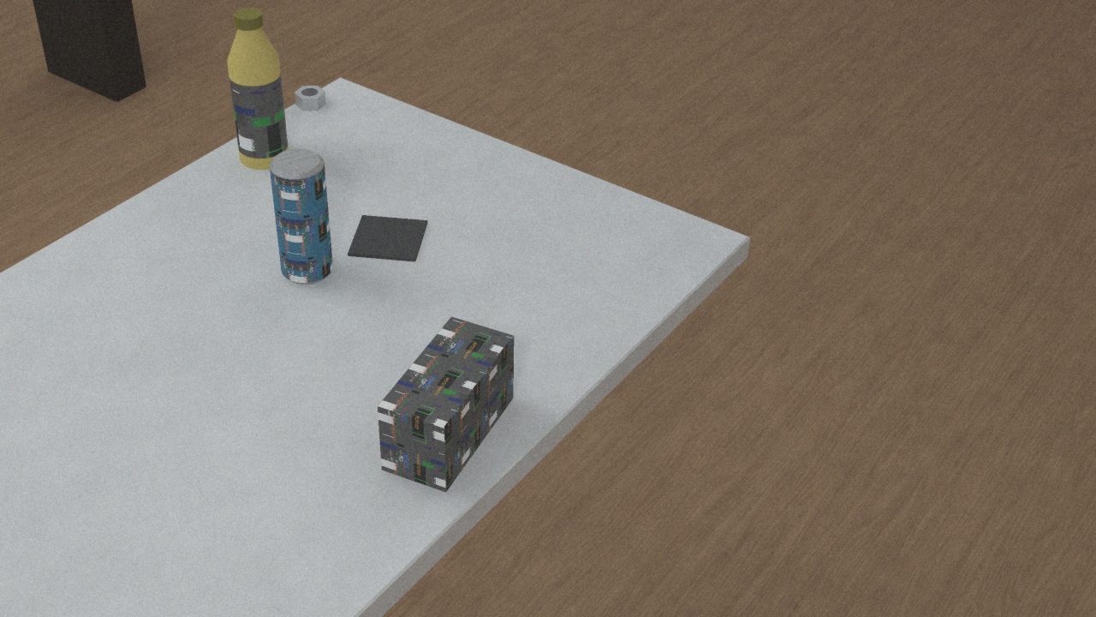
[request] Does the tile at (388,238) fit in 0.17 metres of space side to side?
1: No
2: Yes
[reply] 2: Yes
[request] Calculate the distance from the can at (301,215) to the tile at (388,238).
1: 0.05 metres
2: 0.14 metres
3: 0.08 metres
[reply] 2: 0.14 metres
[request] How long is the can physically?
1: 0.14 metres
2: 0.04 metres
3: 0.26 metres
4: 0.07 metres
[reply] 1: 0.14 metres
